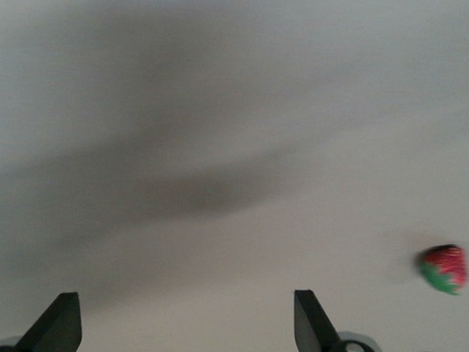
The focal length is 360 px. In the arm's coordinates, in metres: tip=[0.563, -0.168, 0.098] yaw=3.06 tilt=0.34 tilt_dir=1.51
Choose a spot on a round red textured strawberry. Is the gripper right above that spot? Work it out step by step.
Round red textured strawberry: at (444, 266)
Spot straight below the gripper: (193, 184)
Gap right in the image ≈ 0.192 m
Gap up in the image ≈ -0.070 m
Image right, in the arm's axes = (cos(yaw), sin(yaw)) = (cos(3.06), sin(3.06)) = (-0.997, 0.082)
Image up, in the arm's axes = (-sin(yaw), cos(yaw)) = (-0.082, -0.997)
Move = gap right · image right + gap up · image up = 0.192 · (-0.997, 0.082) + (-0.070) · (-0.082, -0.997) = (-0.186, 0.086) m
Goal = tip + move = (0.563, -0.168) + (-0.186, 0.086) = (0.377, -0.082) m
Distance to move = √((-0.186)² + 0.086²) = 0.205 m
Lined up (within 0.02 m)? 0.205 ≥ 0.02, so no
